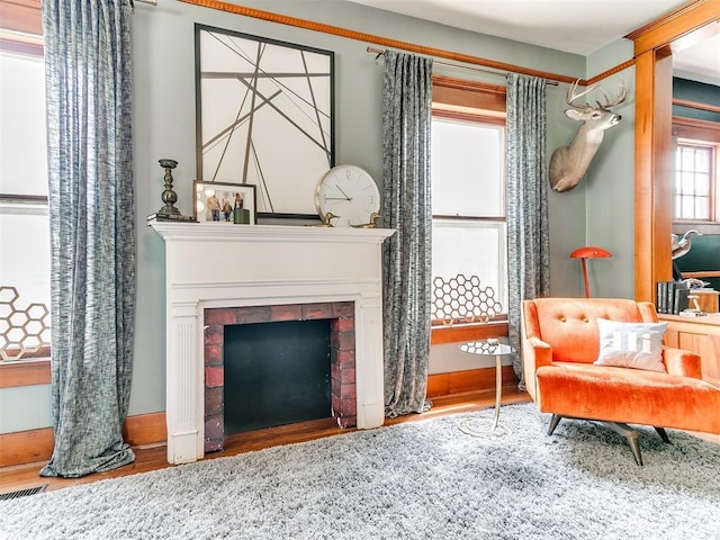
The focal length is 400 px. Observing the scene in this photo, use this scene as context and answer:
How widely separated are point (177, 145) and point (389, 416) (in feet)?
7.67

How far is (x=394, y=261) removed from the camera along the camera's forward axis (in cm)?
300

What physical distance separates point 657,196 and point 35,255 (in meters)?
4.44

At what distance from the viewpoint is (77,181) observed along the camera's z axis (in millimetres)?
2254

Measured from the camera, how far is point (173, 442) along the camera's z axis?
7.46 ft

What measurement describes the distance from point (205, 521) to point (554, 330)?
2.37 m

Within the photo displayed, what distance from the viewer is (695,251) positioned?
14.6 ft

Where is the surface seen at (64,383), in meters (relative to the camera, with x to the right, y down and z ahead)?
(-1.62, 0.62, 2.22)

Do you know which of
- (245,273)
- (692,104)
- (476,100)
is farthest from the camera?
(692,104)

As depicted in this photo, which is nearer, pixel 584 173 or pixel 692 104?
pixel 584 173

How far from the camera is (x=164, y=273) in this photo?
2.54 meters

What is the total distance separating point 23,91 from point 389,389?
117 inches

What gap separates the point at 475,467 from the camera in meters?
2.16

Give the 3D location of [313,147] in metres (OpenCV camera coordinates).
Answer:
(-0.33, -0.86, 2.85)

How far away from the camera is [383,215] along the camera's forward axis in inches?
118

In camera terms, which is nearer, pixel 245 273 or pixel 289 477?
pixel 289 477

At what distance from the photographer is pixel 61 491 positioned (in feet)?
6.50

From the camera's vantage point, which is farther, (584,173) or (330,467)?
(584,173)

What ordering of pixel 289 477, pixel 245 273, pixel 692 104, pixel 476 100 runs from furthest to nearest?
pixel 692 104, pixel 476 100, pixel 245 273, pixel 289 477

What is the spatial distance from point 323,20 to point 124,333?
2481 millimetres

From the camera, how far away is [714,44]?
11.9 feet

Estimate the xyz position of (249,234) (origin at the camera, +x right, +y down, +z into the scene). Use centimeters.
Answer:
(-67, -21, 244)

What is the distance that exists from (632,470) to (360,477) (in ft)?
4.67
